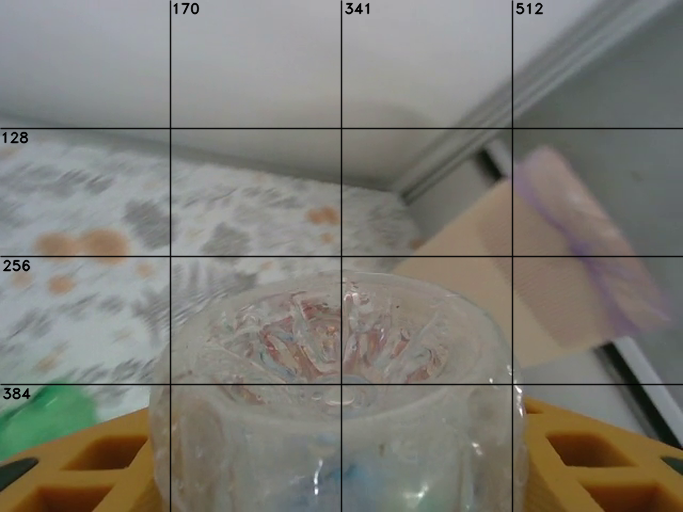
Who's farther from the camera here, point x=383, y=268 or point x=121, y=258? Point x=383, y=268.
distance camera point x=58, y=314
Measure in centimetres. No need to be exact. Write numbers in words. Thirty-four centimetres.
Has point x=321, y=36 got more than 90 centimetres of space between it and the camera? No.
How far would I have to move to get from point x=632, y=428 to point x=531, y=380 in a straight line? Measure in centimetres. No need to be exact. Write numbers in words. Eighteen centimetres.
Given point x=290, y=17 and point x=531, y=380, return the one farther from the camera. Point x=531, y=380.
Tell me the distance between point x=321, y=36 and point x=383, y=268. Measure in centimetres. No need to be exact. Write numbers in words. Thirty-seven centimetres.
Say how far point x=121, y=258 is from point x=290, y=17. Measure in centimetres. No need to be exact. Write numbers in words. Thirty-three centimetres.
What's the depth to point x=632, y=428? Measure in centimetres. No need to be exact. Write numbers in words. Seventy-five centimetres.
